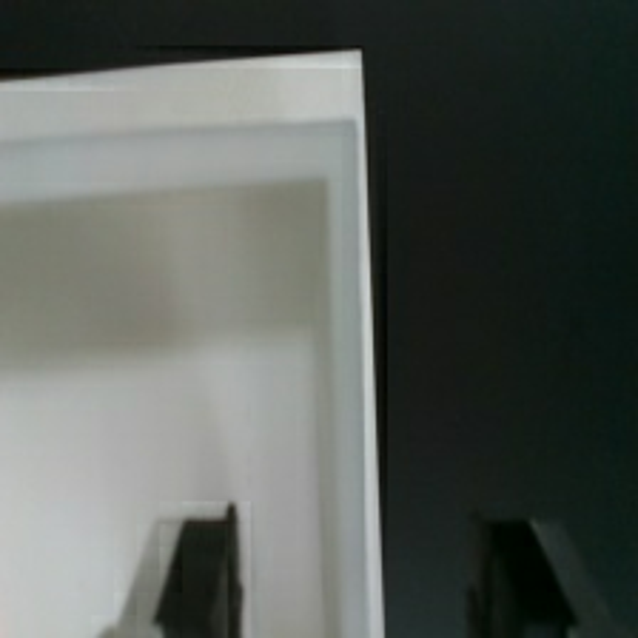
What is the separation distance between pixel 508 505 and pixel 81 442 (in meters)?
0.176

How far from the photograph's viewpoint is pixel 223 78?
147 millimetres

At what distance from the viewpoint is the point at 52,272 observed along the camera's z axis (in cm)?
16.8

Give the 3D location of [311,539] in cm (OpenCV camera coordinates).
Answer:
(-0.5, 5.2, 18.4)

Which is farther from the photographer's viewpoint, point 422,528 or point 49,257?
point 422,528

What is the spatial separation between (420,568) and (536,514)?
54 mm

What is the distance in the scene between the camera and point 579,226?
0.194 metres

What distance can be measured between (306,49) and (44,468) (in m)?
0.135

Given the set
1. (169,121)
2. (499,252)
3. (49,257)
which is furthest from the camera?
(499,252)

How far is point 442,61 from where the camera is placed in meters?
0.182

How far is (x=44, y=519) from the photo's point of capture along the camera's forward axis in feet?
0.567

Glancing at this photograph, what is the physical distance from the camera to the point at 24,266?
166mm

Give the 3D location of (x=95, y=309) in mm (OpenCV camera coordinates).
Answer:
(-86, -1, 171)

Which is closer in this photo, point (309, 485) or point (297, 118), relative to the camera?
point (297, 118)

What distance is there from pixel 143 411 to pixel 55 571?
0.048m

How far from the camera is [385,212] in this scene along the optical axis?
0.183 metres

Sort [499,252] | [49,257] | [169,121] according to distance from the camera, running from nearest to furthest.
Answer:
[169,121] → [49,257] → [499,252]

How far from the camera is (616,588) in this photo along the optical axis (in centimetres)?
20.7

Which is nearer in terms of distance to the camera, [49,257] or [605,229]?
[49,257]

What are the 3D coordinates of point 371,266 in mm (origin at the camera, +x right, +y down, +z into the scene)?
(20, -11, 184)

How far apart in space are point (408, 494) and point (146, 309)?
0.376 feet

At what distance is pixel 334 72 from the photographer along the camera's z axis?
0.495 ft

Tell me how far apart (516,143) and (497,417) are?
6.6 cm
